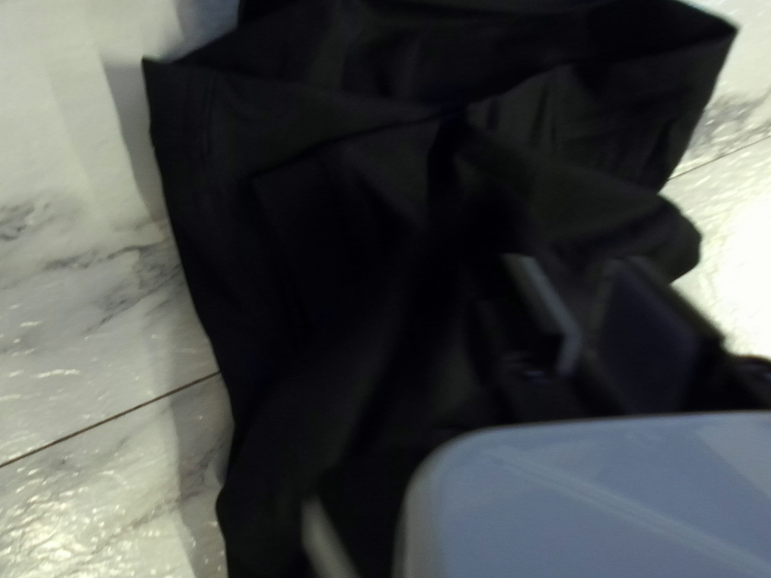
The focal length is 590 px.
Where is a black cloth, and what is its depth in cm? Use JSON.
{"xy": [400, 139], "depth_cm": 24.5}
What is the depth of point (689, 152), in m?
0.33
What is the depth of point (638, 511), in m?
0.07
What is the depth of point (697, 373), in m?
0.12
